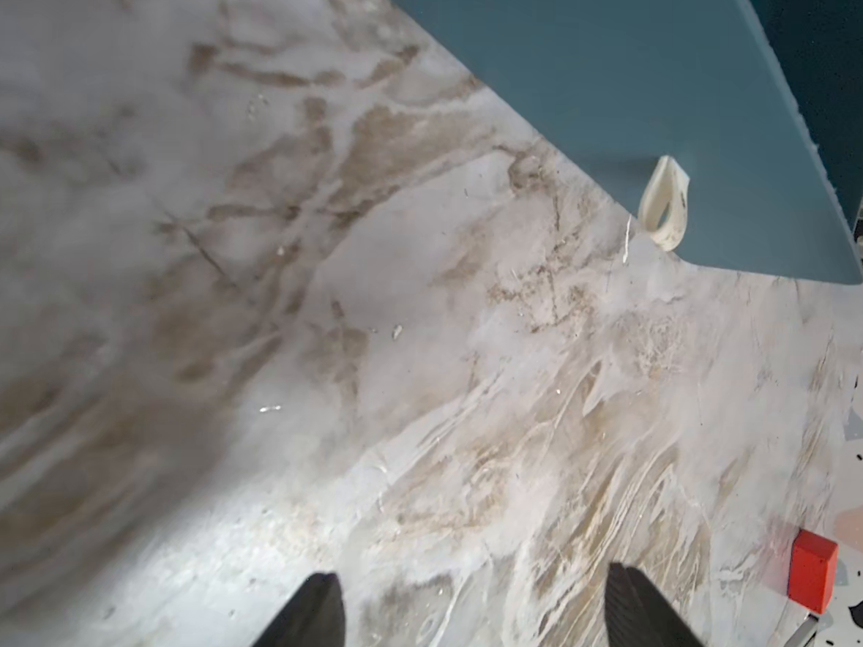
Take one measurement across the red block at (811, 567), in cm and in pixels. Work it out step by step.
True size ~ 6.5 cm
Edges: (807, 607), (816, 535)
Size in pixels = sqrt((816 - 807)**2 + (607 - 535)**2) = 73 px
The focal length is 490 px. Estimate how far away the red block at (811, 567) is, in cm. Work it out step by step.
Depth = focal length * true size / size in pixels = 490 * 6.5 / 73 = 43.6 cm
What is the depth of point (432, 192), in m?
0.130
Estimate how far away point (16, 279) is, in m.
0.080
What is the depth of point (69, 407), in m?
0.087
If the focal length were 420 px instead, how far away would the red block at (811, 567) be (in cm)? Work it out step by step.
Depth = focal length * true size / size in pixels = 420 * 6.5 / 73 = 37.4 cm
